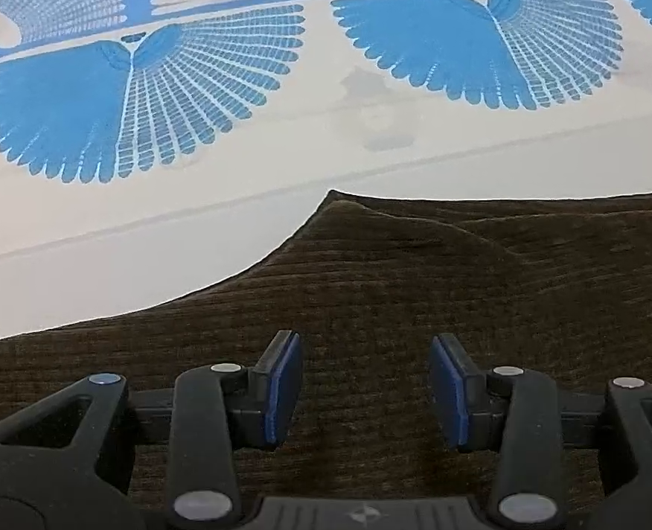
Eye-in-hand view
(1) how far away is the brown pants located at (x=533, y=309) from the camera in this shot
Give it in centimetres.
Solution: 26.6
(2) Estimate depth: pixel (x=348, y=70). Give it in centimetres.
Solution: 39.1
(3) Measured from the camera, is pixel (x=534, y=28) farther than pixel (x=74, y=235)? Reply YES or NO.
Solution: YES.
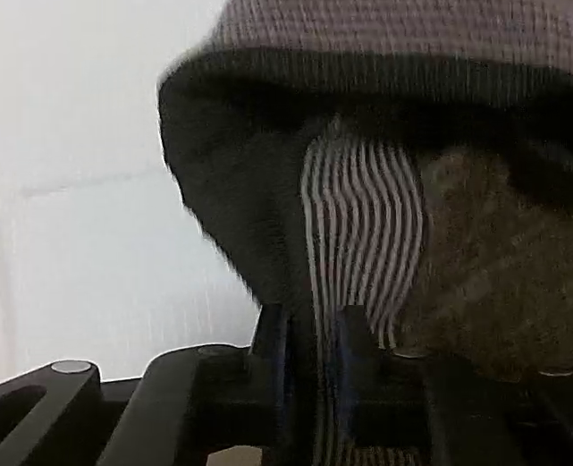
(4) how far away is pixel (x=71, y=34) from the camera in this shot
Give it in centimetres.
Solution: 26.0
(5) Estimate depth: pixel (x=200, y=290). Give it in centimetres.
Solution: 24.2
